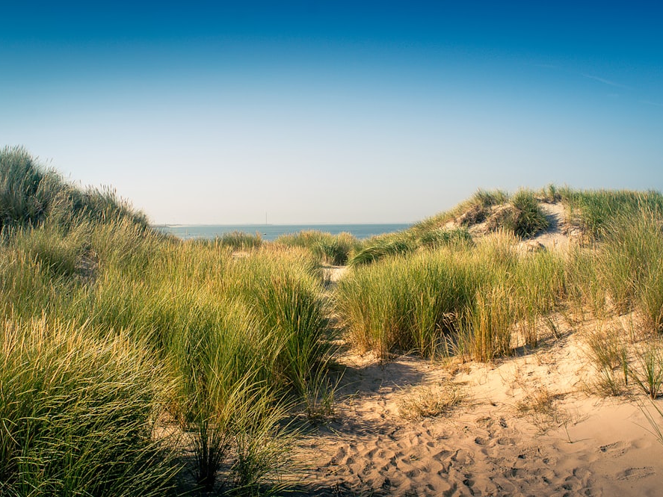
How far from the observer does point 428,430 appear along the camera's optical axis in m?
3.34

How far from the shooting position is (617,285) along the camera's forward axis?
4800mm

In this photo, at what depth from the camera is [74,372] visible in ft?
7.03

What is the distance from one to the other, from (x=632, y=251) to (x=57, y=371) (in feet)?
18.9

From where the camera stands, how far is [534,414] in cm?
343

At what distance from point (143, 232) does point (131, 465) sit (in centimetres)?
854

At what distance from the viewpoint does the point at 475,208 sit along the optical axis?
43.3ft

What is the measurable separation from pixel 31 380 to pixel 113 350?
1.50 ft

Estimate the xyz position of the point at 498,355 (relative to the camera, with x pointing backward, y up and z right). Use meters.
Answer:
(-4.76, -1.15, 1.80)

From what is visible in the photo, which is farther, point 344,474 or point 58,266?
point 58,266

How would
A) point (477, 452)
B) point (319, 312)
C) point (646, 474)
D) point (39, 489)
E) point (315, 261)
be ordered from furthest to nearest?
1. point (315, 261)
2. point (319, 312)
3. point (477, 452)
4. point (646, 474)
5. point (39, 489)

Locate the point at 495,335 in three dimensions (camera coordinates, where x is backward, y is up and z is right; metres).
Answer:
(-4.77, -0.94, 1.76)

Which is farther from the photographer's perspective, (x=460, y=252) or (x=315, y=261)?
(x=315, y=261)

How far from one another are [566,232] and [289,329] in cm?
907

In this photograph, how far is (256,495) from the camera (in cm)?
217

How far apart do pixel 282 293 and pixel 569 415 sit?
279 centimetres

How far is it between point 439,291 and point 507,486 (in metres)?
3.27

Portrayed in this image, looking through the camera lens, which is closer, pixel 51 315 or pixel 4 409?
pixel 4 409

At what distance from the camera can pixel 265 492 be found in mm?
2131

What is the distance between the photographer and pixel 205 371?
3.25 metres

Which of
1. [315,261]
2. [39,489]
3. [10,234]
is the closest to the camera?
[39,489]

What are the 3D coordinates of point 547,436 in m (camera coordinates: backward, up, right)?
(-3.09, -1.31, 1.51)

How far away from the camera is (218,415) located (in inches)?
116
